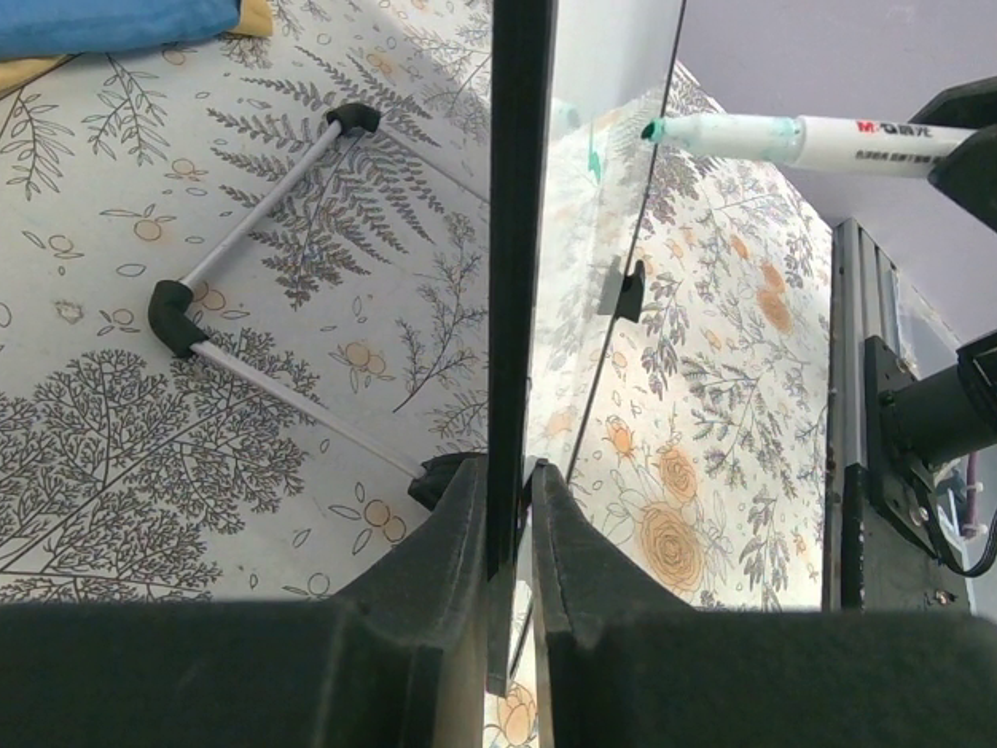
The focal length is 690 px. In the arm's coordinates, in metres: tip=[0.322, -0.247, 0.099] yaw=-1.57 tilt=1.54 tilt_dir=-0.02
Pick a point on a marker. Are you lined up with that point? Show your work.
Marker: pixel (870, 147)
Spot straight below the gripper: (345, 597)
Error right in the picture ≈ 0.025 m
Error up in the picture ≈ 0.041 m
Picture right, in the arm's axes = (cos(yaw), sin(yaw)) = (cos(-1.57), sin(-1.57)) = (0.001, -1.000)
Picture up, in the arm's axes = (-sin(yaw), cos(yaw)) = (1.000, 0.001)
Move = error right · picture right + error up · picture up = 0.025 · (0.001, -1.000) + 0.041 · (1.000, 0.001) = (0.041, -0.025) m
Goal = tip + move = (0.322, -0.247) + (0.041, -0.025) = (0.363, -0.272) m
Length of the move = √(0.041² + (-0.025)²) = 0.048 m
Lined up (within 0.02 m)? 0.048 ≥ 0.02, so no
